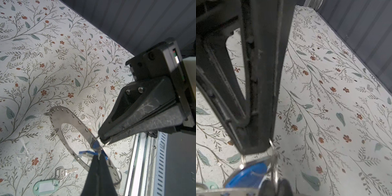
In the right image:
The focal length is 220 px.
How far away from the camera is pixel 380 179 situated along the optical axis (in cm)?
42.0

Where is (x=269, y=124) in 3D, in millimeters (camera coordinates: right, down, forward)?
(-11, 10, 99)

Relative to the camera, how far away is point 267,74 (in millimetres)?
93

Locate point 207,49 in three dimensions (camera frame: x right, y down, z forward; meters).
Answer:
(-0.047, -0.025, 0.113)

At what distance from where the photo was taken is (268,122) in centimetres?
9.8

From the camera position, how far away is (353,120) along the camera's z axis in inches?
19.40

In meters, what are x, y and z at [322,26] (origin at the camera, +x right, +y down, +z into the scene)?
(0.096, -0.234, 0.749)

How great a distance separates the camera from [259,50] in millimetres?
86

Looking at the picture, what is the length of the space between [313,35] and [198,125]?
46.5 centimetres

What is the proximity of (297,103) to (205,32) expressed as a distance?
1.161 ft

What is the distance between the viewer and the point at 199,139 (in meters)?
0.325

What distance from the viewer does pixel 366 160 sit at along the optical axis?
1.426 feet

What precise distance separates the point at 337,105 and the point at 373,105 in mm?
112

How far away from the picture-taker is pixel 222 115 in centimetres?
10.4

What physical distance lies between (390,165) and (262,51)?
1.420ft

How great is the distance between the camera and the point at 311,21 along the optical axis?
751mm

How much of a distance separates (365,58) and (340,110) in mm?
307

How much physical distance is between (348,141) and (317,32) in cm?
38.6
